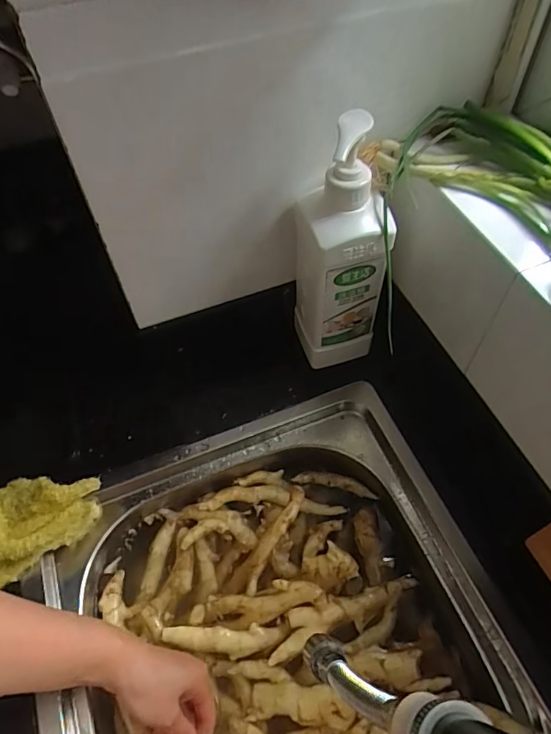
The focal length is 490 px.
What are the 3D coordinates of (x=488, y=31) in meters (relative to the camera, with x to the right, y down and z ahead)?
(0.197, -0.311, 0.456)

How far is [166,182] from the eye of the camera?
492mm

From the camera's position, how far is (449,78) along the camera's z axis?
1.548 feet

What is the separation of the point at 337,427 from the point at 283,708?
0.925ft

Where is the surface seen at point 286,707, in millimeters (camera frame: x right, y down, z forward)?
(10, 311, 449)

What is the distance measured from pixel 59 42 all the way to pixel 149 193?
0.18 m

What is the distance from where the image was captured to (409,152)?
0.45m

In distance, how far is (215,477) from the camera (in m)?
0.56

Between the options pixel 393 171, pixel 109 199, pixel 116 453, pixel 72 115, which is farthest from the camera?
pixel 116 453

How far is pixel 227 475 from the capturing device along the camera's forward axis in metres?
0.57

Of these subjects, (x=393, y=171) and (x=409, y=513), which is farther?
(x=409, y=513)

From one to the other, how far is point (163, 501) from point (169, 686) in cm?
18.6

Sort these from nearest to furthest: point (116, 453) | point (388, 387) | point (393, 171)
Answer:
point (393, 171), point (116, 453), point (388, 387)

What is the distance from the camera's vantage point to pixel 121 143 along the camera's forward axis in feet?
1.43

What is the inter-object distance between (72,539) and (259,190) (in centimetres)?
40.3

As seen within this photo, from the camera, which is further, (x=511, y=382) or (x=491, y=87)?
(x=511, y=382)

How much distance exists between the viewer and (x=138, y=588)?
52.8 centimetres

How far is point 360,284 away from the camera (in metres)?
0.49

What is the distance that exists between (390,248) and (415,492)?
0.26m

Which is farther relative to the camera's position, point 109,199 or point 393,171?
point 109,199

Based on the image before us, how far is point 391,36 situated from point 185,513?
1.664 ft

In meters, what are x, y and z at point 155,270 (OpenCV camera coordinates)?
(-0.146, -0.118, 0.600)

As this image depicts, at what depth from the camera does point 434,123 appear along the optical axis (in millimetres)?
469
